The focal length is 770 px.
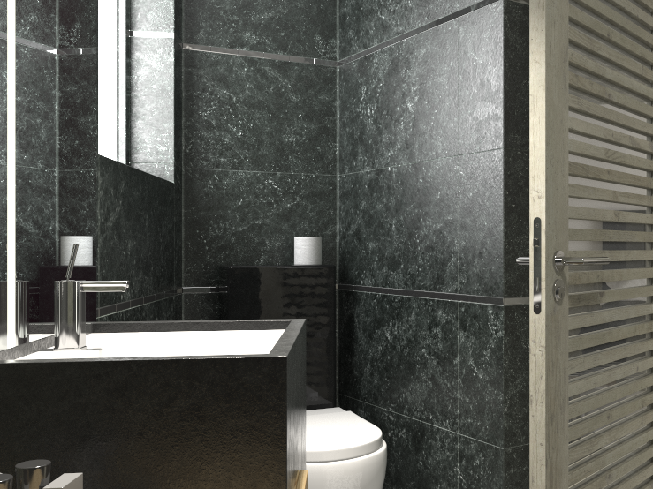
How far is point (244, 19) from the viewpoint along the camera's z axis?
3840 millimetres

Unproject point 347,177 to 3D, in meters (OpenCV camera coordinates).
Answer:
(0.11, -0.33, 3.87)

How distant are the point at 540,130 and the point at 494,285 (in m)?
0.87

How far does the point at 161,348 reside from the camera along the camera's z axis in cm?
229

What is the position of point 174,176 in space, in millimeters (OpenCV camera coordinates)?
(-646, -295, 3584)

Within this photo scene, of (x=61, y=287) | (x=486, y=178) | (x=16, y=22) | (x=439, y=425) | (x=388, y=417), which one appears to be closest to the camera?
(x=16, y=22)

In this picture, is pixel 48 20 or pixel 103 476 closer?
pixel 103 476

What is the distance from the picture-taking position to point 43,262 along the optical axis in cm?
195

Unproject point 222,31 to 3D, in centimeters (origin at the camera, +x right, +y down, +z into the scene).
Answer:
(-47, -100, 381)

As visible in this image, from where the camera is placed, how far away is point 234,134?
3.82m

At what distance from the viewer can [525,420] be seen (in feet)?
9.18

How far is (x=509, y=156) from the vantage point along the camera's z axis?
2.77m

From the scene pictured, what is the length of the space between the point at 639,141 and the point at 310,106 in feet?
5.99

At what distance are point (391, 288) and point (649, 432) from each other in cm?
132

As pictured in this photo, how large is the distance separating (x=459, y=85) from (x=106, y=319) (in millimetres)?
1527

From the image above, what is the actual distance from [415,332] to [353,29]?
5.05 feet

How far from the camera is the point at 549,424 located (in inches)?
81.6

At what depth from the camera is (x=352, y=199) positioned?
3.83m

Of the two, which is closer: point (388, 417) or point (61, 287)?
point (61, 287)

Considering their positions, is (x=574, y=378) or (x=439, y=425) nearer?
(x=574, y=378)

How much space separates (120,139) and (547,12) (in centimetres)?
207

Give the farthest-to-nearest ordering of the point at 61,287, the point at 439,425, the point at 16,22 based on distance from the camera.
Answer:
the point at 439,425, the point at 61,287, the point at 16,22

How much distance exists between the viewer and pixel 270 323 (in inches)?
90.0
